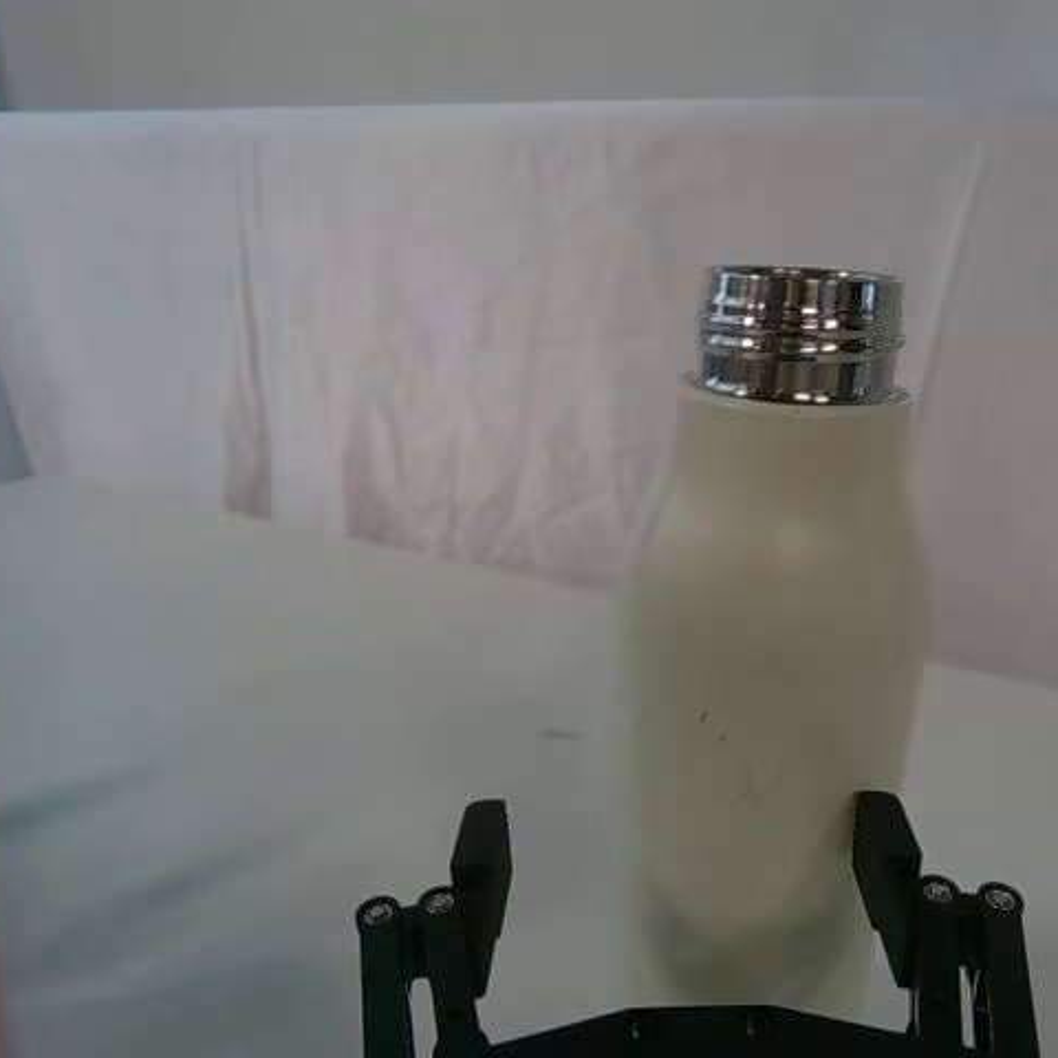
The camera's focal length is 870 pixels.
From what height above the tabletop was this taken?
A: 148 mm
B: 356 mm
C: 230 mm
C
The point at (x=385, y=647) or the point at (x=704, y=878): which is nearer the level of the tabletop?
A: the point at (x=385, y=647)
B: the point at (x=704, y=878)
A
